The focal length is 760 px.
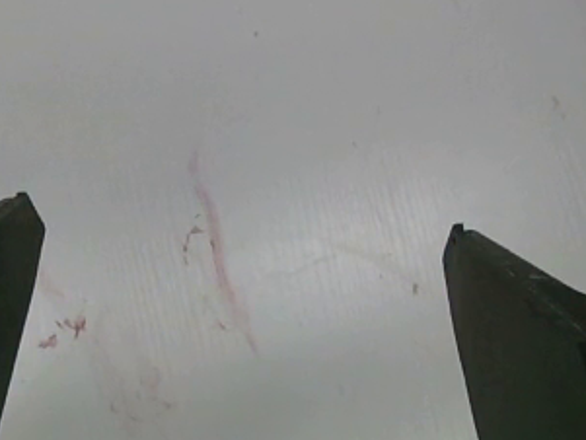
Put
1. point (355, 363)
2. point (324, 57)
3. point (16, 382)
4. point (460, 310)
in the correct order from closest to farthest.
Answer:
point (460, 310) → point (16, 382) → point (355, 363) → point (324, 57)

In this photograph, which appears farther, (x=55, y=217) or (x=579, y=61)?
(x=579, y=61)

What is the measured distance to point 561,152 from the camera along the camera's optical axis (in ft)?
1.586

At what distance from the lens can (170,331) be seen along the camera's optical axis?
0.395 meters

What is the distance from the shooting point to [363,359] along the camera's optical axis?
0.421 meters

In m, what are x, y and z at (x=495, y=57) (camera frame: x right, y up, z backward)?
(0.129, 0.104, -0.483)

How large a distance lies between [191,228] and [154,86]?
0.269ft

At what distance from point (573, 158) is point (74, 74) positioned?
12.12 inches

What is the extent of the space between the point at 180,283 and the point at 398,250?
0.126 metres

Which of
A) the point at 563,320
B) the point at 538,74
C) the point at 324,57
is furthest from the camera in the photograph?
the point at 538,74

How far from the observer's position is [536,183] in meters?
0.474

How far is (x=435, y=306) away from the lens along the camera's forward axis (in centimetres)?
43.9

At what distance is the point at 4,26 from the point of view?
0.400 metres

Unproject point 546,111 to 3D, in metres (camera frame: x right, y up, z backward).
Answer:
(0.160, 0.069, -0.486)

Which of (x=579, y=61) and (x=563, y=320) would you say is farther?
(x=579, y=61)

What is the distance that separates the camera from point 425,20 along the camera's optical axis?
1.554 feet

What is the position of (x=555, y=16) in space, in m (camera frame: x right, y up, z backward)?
(0.174, 0.135, -0.503)

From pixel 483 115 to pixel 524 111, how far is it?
0.097 feet

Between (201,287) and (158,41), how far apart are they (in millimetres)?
140

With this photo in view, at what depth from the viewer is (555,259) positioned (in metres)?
0.467

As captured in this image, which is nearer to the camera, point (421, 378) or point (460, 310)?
point (460, 310)

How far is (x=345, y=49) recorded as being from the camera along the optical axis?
0.454 metres

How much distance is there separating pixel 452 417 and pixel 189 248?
171 mm
